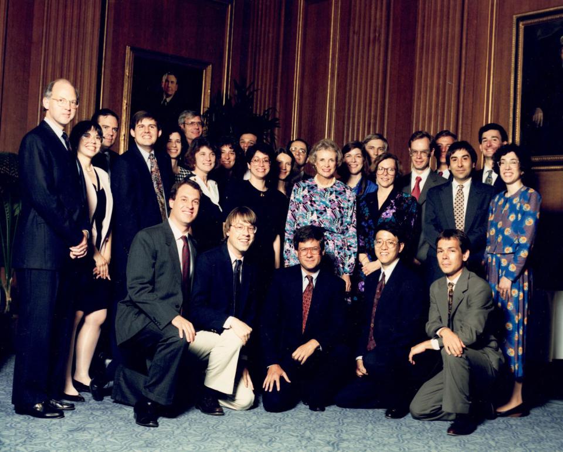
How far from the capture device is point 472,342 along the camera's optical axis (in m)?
3.64

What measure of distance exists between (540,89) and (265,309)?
10.3ft

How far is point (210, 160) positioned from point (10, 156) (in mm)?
1770

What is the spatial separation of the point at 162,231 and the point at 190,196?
25 centimetres

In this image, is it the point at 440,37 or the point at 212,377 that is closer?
the point at 212,377

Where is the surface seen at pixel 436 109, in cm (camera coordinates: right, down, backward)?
(143, -107, -620)

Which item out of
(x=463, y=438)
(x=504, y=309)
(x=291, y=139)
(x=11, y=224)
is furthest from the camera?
(x=291, y=139)

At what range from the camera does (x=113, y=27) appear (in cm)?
677

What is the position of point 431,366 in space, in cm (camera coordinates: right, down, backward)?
(87, 82, -390)

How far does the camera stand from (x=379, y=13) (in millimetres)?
6703

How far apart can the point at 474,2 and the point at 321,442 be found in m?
4.42

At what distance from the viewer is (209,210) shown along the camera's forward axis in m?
4.38

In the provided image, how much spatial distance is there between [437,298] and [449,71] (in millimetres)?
2978

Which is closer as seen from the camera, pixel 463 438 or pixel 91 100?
pixel 463 438

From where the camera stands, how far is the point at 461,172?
425 centimetres

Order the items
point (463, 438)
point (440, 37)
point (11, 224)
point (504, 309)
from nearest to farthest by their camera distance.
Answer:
point (463, 438), point (504, 309), point (11, 224), point (440, 37)

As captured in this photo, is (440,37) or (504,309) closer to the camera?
(504,309)

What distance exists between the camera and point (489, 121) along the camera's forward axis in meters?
5.81

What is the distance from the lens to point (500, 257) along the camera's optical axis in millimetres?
4027

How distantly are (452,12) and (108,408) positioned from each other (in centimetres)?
463

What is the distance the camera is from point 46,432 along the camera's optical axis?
10.1ft

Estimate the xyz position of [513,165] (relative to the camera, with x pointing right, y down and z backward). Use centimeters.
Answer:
(139, -36, -400)

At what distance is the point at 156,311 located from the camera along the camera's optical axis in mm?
3531
